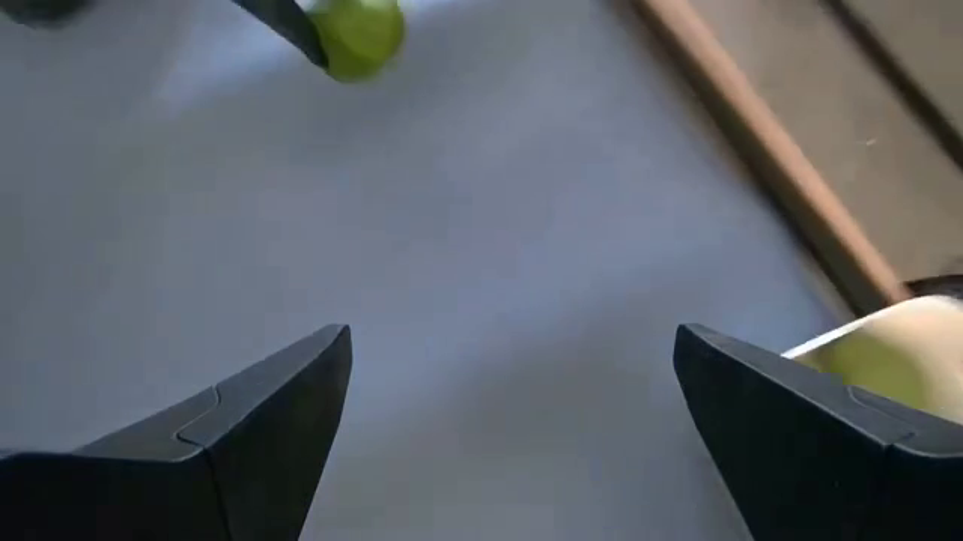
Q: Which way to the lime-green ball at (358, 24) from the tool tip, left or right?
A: Left, no doubt.
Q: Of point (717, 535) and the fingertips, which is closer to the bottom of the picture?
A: Point (717, 535) is nearer the bottom of the picture than the fingertips.
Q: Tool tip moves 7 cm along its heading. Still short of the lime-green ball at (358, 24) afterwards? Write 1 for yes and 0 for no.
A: 1
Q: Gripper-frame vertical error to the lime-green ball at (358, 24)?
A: Shift 8.5 cm up to line up.
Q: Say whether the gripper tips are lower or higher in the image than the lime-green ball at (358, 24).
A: The gripper tips are lower in the image.
